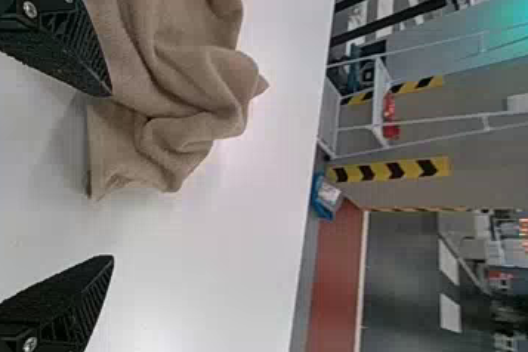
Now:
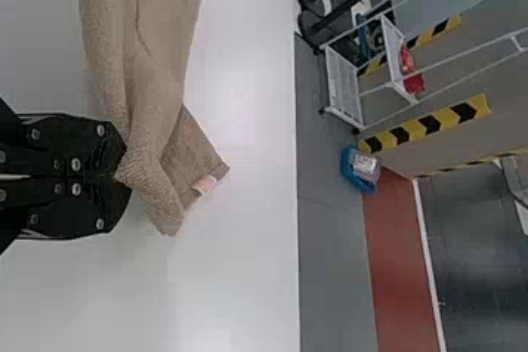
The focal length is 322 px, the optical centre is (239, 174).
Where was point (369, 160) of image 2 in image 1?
[333, 190]
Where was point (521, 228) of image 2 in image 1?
[437, 265]
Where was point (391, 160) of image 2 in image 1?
[352, 192]
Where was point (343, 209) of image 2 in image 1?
hidden
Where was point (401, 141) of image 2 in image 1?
[366, 178]
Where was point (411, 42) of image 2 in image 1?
[396, 87]
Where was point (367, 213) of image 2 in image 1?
[320, 239]
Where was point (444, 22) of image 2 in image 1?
[428, 79]
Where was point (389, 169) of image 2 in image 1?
[348, 199]
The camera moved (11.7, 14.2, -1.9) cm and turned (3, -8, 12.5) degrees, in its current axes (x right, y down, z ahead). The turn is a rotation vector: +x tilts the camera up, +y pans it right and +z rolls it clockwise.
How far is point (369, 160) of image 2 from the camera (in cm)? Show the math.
Match in image 1: (333, 190)
Lens distortion: small
With the camera's turn undone = (333, 190) rotated by (-3, 8, -12.5) degrees = (387, 181)
Disparity in y = 181 − 160 = 21 px
Pixels from centre = 181 − 174 = 7 px
Depth = (focal length × move down − pixels from centre × move ahead) ÷ disparity = (322 × 14.2 − 7 × (-1.9)) ÷ 21 = (4572.4 − (-13.3)) ÷ 21 = 4585.7 ÷ 21 = 218.4 cm
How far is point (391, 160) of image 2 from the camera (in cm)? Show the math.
Match in image 1: (352, 192)
Lens distortion: small
With the camera's turn undone = (352, 192) rotated by (-3, 8, -12.5) degrees = (409, 179)
Disparity in y = 179 − 160 = 19 px
Pixels from centre = 179 − 174 = 5 px
Depth = (focal length × move down − pixels from centre × move ahead) ÷ disparity = (322 × 14.2 − 5 × (-1.9)) ÷ 19 = (4572.4 − (-9.5)) ÷ 19 = 4581.9 ÷ 19 = 241.2 cm
